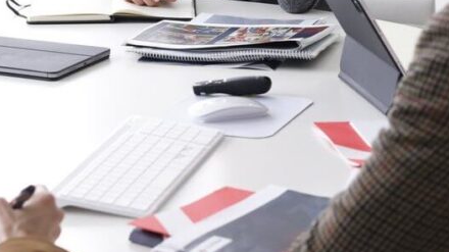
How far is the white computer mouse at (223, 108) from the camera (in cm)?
190.6
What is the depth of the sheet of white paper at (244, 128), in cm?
193.7
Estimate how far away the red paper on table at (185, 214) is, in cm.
152.6
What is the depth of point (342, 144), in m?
1.795
